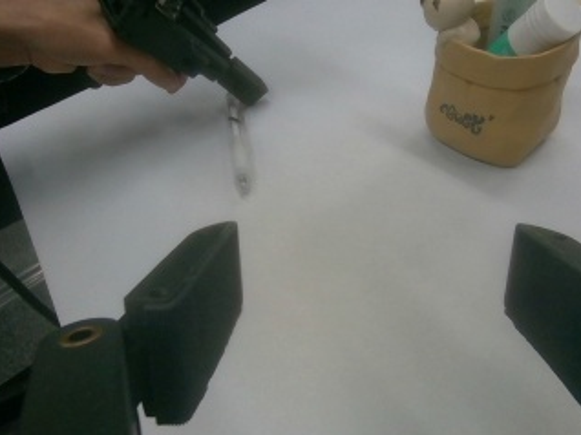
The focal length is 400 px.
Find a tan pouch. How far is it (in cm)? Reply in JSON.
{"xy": [496, 94], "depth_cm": 22.1}
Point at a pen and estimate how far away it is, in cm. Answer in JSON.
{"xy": [240, 141], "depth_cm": 32.1}
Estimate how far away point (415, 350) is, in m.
0.19
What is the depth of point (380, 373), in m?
0.19
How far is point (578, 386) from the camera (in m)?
0.08
